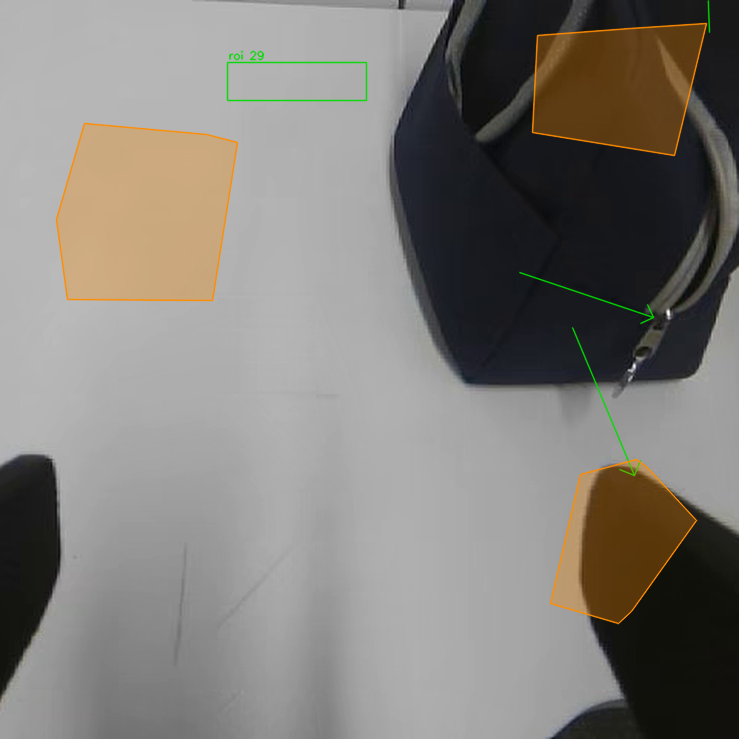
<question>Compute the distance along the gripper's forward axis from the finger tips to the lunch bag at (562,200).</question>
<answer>approx. 193 mm</answer>
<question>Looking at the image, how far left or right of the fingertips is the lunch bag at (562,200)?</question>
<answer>right: 92 mm</answer>
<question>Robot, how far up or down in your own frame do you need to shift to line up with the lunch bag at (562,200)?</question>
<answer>up: 19 mm</answer>
